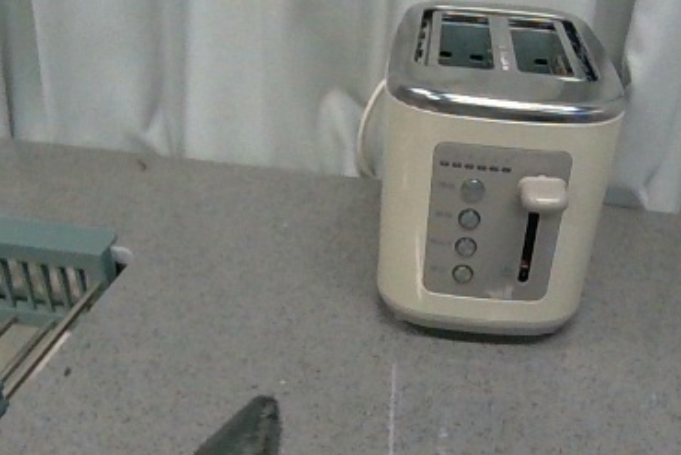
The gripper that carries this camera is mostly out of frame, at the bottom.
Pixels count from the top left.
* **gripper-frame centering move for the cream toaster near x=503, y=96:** Right: 0.047 m; down: 0.050 m.
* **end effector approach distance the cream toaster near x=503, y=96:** 0.353 m.
